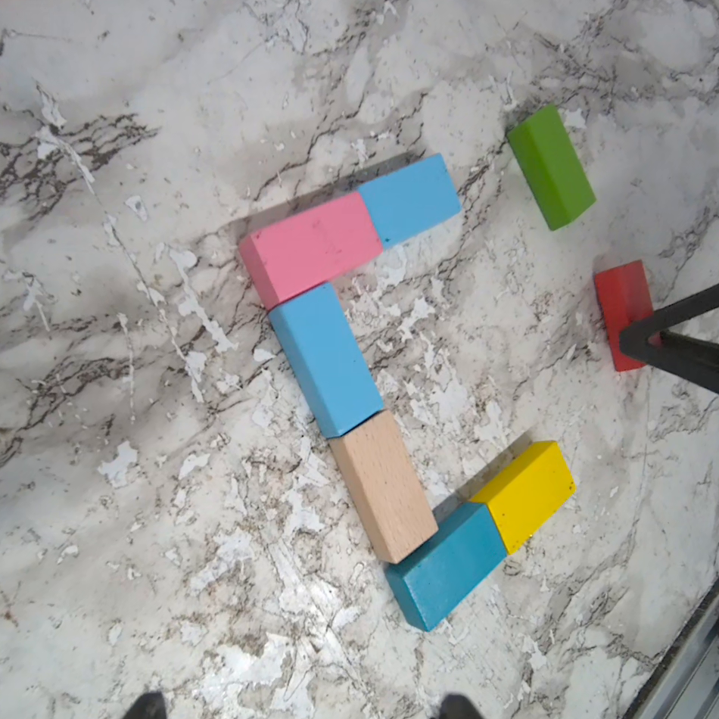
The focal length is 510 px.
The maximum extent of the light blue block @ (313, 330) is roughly 2.3 inches.
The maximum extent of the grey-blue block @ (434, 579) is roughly 2.4 inches.
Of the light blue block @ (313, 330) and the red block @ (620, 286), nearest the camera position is the light blue block.
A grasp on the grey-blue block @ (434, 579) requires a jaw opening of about 1.3 inches.
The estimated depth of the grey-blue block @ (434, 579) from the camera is 9.4 inches.
